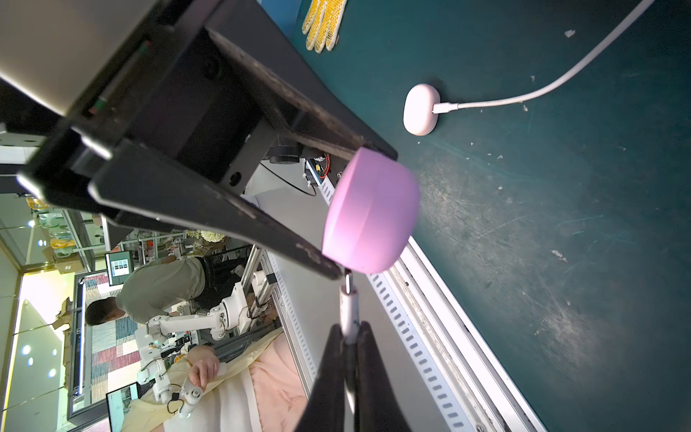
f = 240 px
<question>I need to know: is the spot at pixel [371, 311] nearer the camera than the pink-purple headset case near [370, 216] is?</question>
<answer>No.</answer>
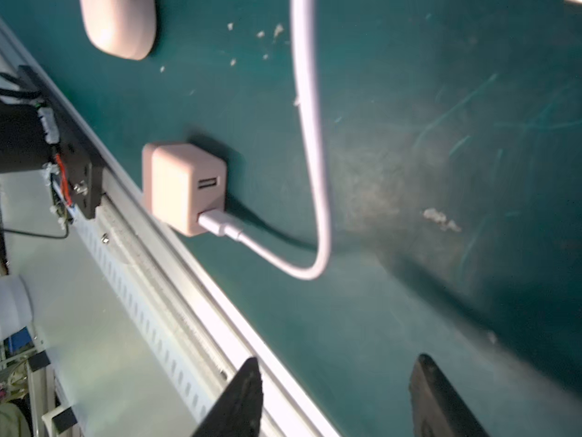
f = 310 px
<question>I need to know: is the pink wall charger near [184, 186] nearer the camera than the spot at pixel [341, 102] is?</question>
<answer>No.</answer>
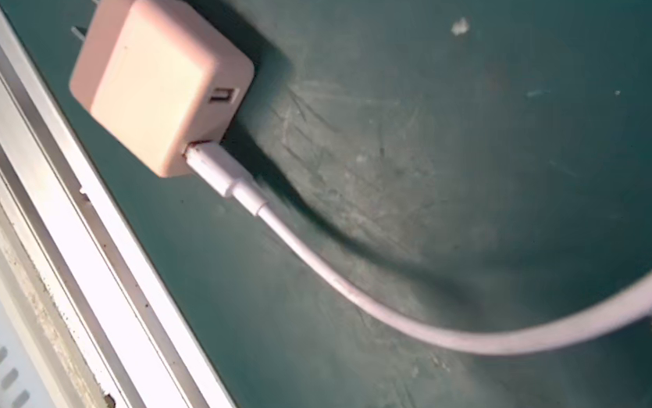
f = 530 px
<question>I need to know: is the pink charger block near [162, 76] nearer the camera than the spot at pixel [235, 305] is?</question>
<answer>Yes.</answer>
